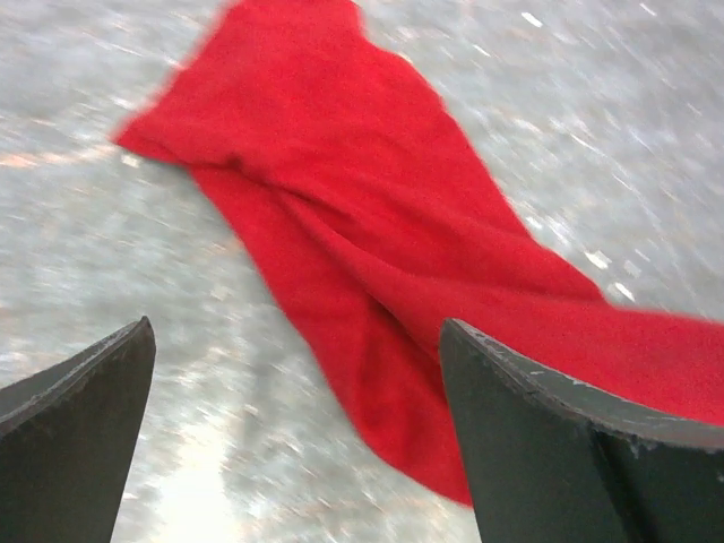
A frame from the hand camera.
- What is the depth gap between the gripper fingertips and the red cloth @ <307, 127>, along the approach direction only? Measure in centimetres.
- 17.1 cm
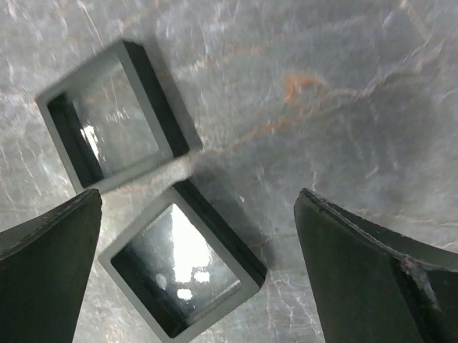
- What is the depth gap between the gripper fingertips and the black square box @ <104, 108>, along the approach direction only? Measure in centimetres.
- 7.2 cm
